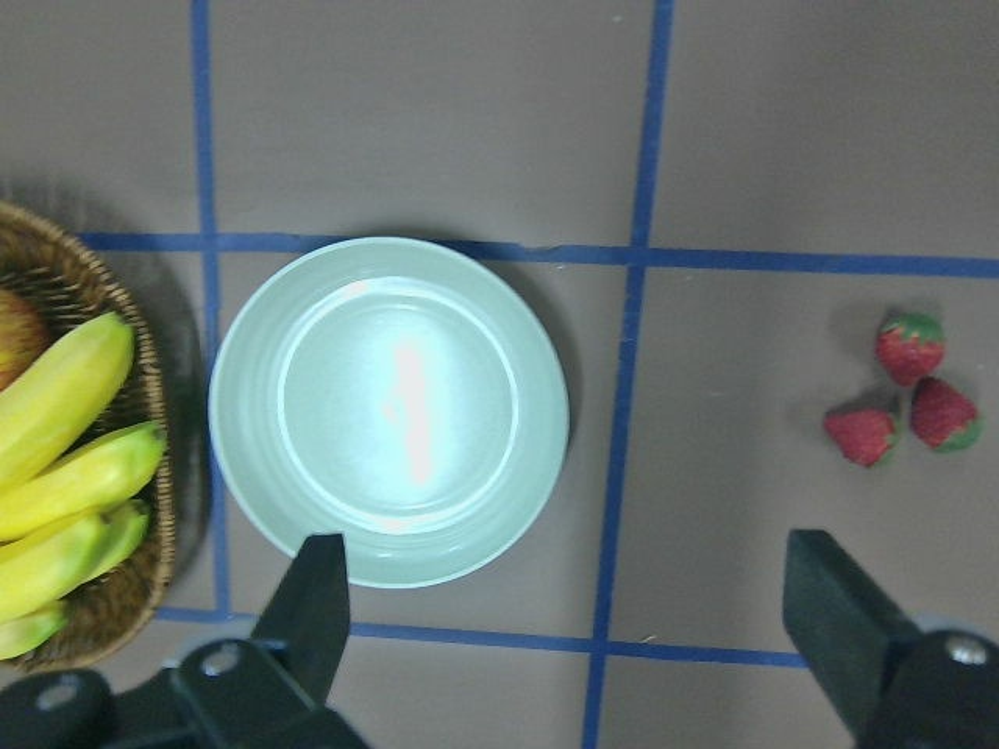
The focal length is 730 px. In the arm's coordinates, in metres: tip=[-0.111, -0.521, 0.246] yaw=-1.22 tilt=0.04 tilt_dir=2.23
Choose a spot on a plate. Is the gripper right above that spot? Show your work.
Plate: pixel (391, 404)
Where the gripper would land: (561, 342)
Error right in the picture ≈ -0.097 m
Error up in the picture ≈ -0.035 m
Picture right, in the arm's axes = (cos(yaw), sin(yaw)) = (cos(-1.22), sin(-1.22)) = (0.344, -0.939)
Picture up, in the arm's axes = (-sin(yaw), cos(yaw)) = (0.939, 0.344)
Move = error right × picture right + error up × picture up = -0.097 × (0.344, -0.939) + (-0.035) × (0.939, 0.344) = (-0.066, 0.079) m
New position = tip + move = (-0.111, -0.521) + (-0.066, 0.079) = (-0.177, -0.442) m
Length of the move = √((-0.066)² + 0.079²) = 0.103 m
Lined up (within 0.02 m)? 0.103 ≥ 0.02, so no
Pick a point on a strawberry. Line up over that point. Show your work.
Strawberry: pixel (910, 339)
Where the gripper would land: (561, 342)
Error right in the picture ≈ 0.174 m
Error up in the picture ≈ 0.007 m
Picture right, in the arm's axes = (cos(yaw), sin(yaw)) = (cos(-1.22), sin(-1.22)) = (0.344, -0.939)
Picture up, in the arm's axes = (-sin(yaw), cos(yaw)) = (0.939, 0.344)
Move = error right × picture right + error up × picture up = 0.174 × (0.344, -0.939) + 0.007 × (0.939, 0.344) = (0.066, -0.161) m
New position = tip + move = (-0.111, -0.521) + (0.066, -0.161) = (-0.045, -0.682) m
Length of the move = √(0.066² + (-0.161)²) = 0.174 m
Lined up before moving (within 0.02 m)? 0.174 ≥ 0.02, so no
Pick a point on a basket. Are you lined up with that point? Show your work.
Basket: pixel (47, 266)
Where the gripper would land: (561, 342)
Error right in the picture ≈ -0.286 m
Error up in the picture ≈ 0.047 m
Picture right, in the arm's axes = (cos(yaw), sin(yaw)) = (cos(-1.22), sin(-1.22)) = (0.344, -0.939)
Picture up, in the arm's axes = (-sin(yaw), cos(yaw)) = (0.939, 0.344)
Move = error right × picture right + error up × picture up = -0.286 × (0.344, -0.939) + 0.047 × (0.939, 0.344) = (-0.054, 0.285) m
New position = tip + move = (-0.111, -0.521) + (-0.054, 0.285) = (-0.165, -0.236) m
Length of the move = √((-0.054)² + 0.285²) = 0.290 m
Lined up (within 0.02 m)? 0.290 ≥ 0.02, so no
